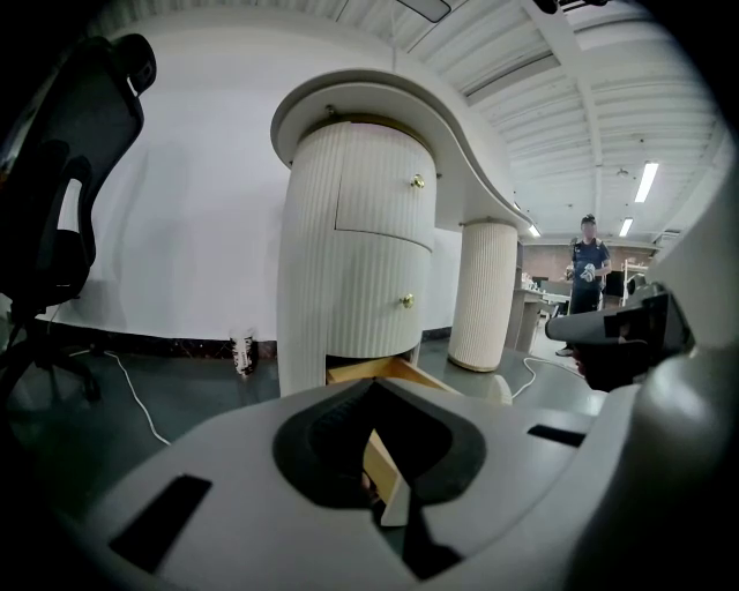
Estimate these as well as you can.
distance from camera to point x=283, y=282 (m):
0.330
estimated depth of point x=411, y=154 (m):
0.280
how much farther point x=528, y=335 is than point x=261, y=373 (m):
0.694
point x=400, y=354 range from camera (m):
0.479
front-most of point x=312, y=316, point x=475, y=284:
point x=312, y=316
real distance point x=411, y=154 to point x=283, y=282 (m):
0.362
